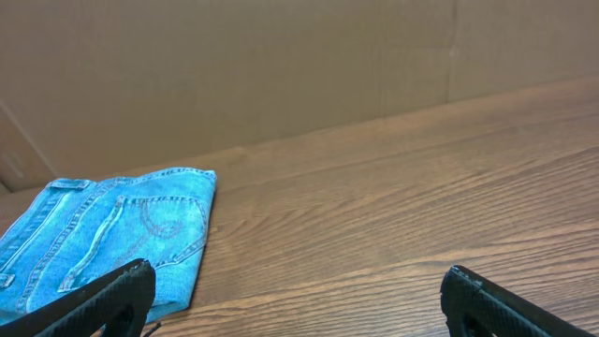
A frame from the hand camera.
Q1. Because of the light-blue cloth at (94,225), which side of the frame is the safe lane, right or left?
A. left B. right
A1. B

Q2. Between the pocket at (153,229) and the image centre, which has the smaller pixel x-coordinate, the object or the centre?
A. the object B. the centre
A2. A

